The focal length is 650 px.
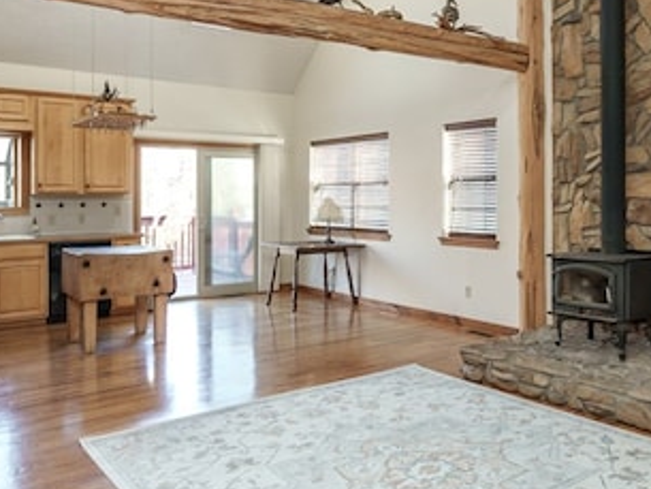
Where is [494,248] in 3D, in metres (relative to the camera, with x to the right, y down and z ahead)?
(1.62, 0.04, 6.04)

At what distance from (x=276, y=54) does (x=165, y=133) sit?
1.71 metres

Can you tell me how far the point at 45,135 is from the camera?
24.5 ft

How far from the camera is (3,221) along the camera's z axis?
7612 millimetres

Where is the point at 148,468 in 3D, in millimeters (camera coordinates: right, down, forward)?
(-822, 1073, 3362)

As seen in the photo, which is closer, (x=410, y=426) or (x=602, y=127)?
(x=410, y=426)

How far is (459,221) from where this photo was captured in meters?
6.48

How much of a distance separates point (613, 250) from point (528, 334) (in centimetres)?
94

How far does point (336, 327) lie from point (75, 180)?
3358 millimetres

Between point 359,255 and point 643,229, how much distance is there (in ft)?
12.5

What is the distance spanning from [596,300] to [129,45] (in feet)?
19.4

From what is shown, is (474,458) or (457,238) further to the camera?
(457,238)

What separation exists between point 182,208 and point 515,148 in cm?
532

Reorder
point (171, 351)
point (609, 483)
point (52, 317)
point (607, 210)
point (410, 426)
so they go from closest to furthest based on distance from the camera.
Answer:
point (609, 483) → point (410, 426) → point (607, 210) → point (171, 351) → point (52, 317)

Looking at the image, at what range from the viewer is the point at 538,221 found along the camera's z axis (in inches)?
216

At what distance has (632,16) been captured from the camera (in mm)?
4641

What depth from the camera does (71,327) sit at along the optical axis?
21.4 ft

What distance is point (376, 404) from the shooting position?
414 cm

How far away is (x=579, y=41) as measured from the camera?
16.7 feet

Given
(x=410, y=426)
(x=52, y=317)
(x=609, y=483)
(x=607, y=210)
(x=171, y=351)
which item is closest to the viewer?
(x=609, y=483)

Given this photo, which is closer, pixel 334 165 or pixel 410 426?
pixel 410 426

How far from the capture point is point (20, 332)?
7.00m

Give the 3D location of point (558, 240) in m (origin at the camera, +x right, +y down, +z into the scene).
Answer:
(2.01, -0.04, 5.37)
